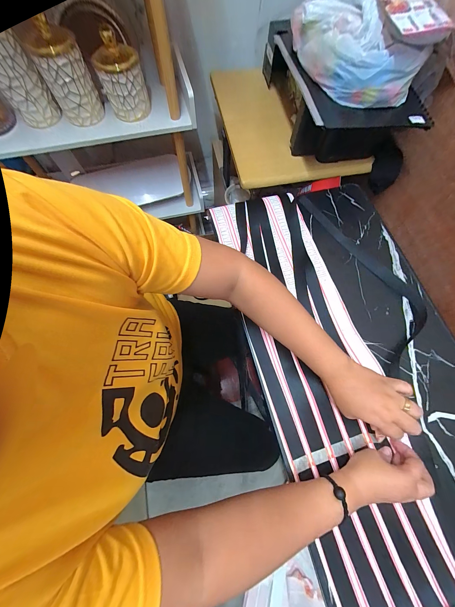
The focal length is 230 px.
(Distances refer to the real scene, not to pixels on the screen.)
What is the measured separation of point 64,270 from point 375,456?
1.521 ft

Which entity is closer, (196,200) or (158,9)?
(158,9)

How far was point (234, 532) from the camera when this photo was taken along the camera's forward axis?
0.276 metres

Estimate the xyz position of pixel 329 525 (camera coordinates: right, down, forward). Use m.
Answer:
(0.131, 0.286, 0.299)

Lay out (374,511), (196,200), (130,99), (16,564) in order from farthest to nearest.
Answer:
(196,200)
(130,99)
(374,511)
(16,564)

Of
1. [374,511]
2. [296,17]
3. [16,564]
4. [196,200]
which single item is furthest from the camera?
[196,200]

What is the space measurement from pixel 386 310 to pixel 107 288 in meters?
0.509

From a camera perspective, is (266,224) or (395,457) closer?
(395,457)

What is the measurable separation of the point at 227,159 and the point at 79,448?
0.809 metres

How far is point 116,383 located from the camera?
0.814 feet

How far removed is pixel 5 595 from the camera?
0.153 metres

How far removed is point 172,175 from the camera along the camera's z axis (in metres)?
0.847

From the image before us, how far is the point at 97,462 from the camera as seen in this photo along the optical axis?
8.81 inches

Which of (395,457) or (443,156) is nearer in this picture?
(395,457)

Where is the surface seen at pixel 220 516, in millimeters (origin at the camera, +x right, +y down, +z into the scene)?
(-9, 267, 290)

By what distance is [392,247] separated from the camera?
0.524 metres

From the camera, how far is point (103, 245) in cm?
19.9

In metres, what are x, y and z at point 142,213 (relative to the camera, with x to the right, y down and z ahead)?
(-0.088, -0.093, 0.240)

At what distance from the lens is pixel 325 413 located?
15.96 inches

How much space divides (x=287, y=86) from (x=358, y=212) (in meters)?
0.441

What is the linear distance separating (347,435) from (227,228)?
0.465 meters

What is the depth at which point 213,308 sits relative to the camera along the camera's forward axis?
26.49 inches

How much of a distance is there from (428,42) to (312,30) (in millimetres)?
218
